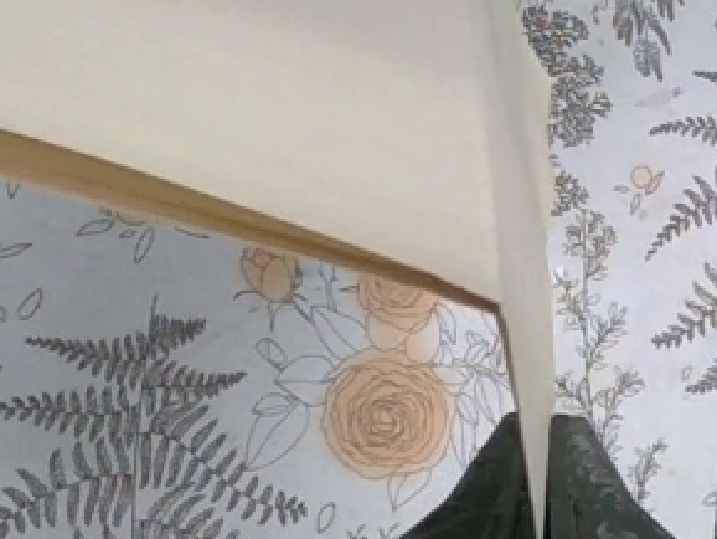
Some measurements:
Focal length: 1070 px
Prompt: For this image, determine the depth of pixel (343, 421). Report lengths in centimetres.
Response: 33.4 centimetres

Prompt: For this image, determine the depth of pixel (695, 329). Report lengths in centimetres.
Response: 34.8 centimetres

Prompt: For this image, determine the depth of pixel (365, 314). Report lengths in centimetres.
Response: 33.9 centimetres

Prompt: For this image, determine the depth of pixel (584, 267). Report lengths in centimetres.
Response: 34.7 centimetres

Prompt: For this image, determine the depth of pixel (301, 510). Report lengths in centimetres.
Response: 33.0 centimetres

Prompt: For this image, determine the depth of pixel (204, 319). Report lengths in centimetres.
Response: 33.5 centimetres

